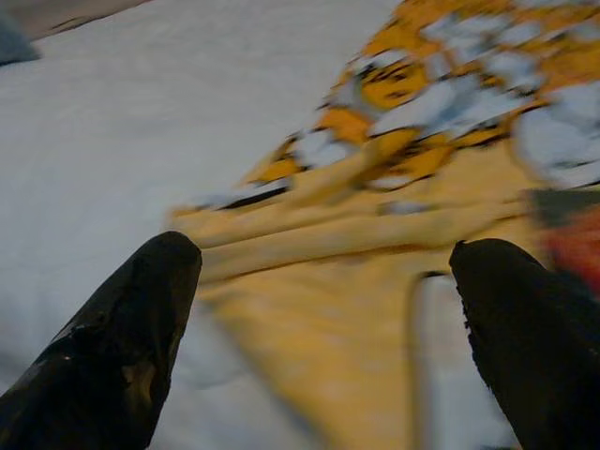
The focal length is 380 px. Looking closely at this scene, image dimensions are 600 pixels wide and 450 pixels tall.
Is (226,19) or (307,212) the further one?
(226,19)

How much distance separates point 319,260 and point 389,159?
0.483 ft

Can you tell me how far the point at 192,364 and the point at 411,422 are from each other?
0.530ft

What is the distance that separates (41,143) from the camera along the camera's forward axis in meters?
0.50

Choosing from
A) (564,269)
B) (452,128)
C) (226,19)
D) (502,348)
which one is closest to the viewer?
(502,348)

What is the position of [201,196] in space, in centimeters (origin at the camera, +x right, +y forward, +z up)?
(-9.9, 37.4, 2.6)

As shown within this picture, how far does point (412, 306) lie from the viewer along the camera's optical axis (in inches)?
8.77

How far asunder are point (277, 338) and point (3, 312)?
0.906ft

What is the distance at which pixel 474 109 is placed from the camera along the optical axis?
1.316 feet

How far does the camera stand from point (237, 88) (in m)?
0.56

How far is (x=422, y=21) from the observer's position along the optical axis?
0.64 m

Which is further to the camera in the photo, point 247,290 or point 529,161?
point 529,161

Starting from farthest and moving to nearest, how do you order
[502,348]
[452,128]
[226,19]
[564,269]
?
[226,19]
[452,128]
[564,269]
[502,348]

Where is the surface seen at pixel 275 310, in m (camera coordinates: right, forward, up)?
(-0.016, 0.230, -0.054)

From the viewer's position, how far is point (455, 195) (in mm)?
291

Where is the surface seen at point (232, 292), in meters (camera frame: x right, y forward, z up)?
(-0.045, 0.251, -0.046)

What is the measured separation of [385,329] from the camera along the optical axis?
0.21m

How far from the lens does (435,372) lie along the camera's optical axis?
0.618 feet

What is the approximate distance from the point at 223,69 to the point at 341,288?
1.685 ft

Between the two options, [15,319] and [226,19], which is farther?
[226,19]

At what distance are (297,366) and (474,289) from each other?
13.7 centimetres

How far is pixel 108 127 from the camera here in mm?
517

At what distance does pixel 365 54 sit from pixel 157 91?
0.33 meters
